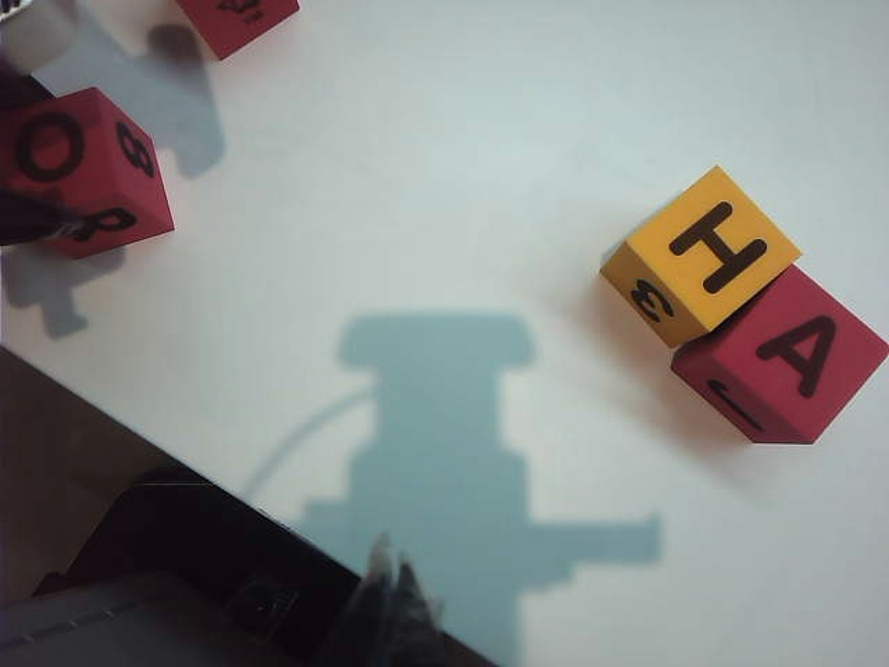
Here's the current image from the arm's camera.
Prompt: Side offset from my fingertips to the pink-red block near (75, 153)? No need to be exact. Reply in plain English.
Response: Just about 6 inches to the left.

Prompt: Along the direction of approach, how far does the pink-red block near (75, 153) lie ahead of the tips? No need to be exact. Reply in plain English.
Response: Roughly 8 inches.

